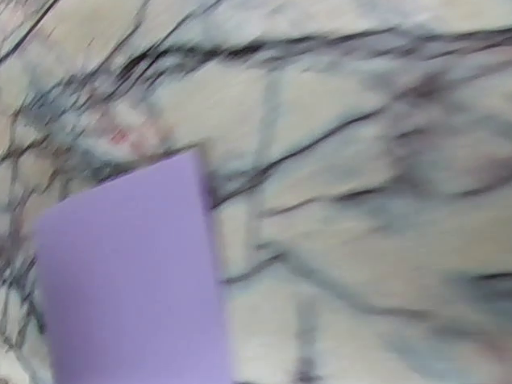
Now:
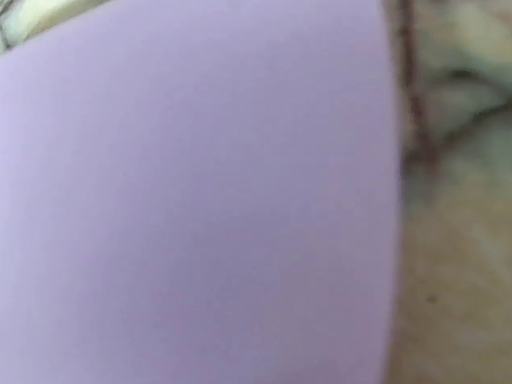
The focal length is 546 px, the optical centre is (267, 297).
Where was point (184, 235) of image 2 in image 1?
[173, 300]
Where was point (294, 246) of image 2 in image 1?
[208, 305]
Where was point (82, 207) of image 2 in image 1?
[137, 286]
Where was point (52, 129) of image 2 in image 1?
[128, 249]
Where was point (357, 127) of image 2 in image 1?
[230, 263]
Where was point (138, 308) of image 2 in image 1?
[153, 330]
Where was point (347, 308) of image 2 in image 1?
[221, 329]
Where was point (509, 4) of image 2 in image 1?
[282, 219]
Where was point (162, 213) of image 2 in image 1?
[167, 291]
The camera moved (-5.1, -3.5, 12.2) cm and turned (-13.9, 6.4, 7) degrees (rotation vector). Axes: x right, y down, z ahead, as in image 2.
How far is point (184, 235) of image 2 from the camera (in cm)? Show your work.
Match in image 1: (173, 300)
Lens distortion: small
Corrected for the turn = (173, 300) rotated by (13.9, -6.4, -7) degrees = (98, 180)
Disparity in x = 98 − 184 = -86 px
Pixels from centre = 98 − 267 = -169 px
Depth = (focal length × move right − pixels from centre × move ahead) / disparity = (546 × (-5.1) − (-169) × 12.2) / (-86) = (-2784.6 − (-2061.8)) / (-86) = -722.8 / (-86) = 8.4 cm
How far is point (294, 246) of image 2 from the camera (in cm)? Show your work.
Match in image 1: (208, 305)
Lens distortion: small
Corrected for the turn = (208, 305) rotated by (13.9, -6.4, -7) degrees = (136, 181)
Disparity in x = 136 − 294 = -158 px
Pixels from centre = 136 − 267 = -131 px
Depth = (focal length × move right − pixels from centre × move ahead) / disparity = (546 × (-5.1) − (-131) × 12.2) / (-158) = (-2784.6 − (-1598.2)) / (-158) = -1186.4 / (-158) = 7.5 cm
